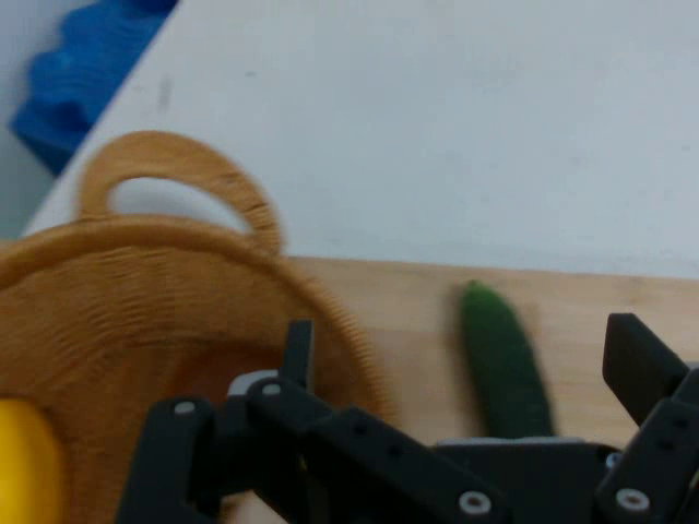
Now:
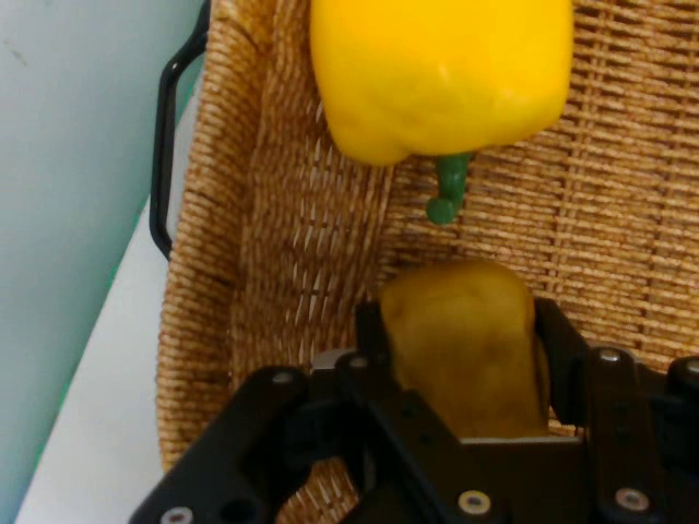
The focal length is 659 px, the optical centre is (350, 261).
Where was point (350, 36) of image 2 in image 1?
out of view
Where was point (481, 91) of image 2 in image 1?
out of view
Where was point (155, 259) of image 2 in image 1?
out of view
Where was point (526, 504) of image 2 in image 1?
on the gripper
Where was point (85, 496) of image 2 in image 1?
out of view
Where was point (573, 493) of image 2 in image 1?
on the gripper
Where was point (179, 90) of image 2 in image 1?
out of view
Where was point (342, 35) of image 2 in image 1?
out of view
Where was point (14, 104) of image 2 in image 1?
out of view
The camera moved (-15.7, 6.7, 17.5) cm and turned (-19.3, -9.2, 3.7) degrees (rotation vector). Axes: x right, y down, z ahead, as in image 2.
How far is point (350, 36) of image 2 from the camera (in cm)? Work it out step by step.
Same point in image 1: out of view, so can't triangulate
Depth by eye ≈ 16.3 cm
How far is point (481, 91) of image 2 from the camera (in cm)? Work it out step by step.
Same point in image 1: out of view, so can't triangulate
Depth by eye ≈ 16.1 cm
